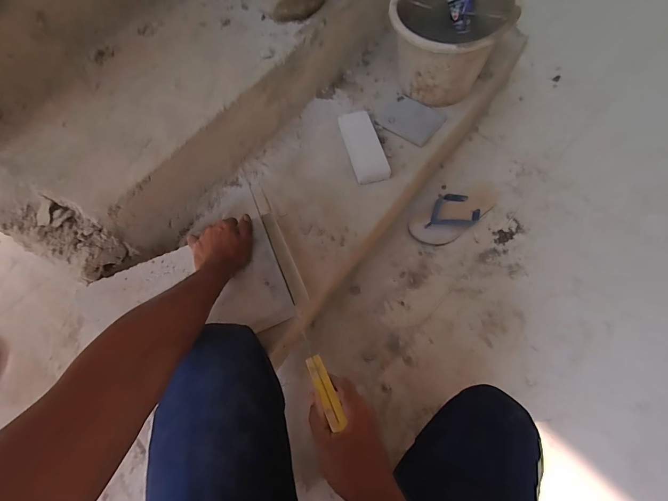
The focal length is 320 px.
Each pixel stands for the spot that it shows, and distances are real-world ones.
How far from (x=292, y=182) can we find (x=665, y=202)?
38.59 inches

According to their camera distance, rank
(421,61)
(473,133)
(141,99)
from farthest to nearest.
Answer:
(473,133) → (421,61) → (141,99)

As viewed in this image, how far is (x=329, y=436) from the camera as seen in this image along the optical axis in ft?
1.192

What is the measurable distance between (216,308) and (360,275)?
1.269 feet

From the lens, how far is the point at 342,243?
0.686 meters

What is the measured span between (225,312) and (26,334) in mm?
634

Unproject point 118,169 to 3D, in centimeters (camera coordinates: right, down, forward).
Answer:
(-38.6, -14.4, 56.9)

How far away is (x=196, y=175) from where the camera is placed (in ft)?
2.178

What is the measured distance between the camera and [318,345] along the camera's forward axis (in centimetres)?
75.0

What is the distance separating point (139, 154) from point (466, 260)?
77.7 cm

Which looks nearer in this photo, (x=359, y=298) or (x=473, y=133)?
(x=359, y=298)

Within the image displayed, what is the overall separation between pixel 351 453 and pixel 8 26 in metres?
0.899

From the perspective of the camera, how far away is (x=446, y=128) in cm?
78.8

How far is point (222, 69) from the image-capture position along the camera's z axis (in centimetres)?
65.4

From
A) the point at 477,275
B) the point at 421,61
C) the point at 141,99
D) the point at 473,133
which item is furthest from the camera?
the point at 473,133

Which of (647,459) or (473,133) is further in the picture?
(473,133)

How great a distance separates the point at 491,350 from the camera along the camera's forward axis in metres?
0.758

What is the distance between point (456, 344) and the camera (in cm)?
76.6

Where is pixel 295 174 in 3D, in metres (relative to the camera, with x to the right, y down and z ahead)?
(-0.094, -0.184, 0.765)

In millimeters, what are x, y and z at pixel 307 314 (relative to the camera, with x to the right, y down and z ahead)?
(-55, 131, 657)

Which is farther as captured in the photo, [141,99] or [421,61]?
[421,61]

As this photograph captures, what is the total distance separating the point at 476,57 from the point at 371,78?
0.270m

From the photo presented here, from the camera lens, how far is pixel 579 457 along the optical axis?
66.5cm
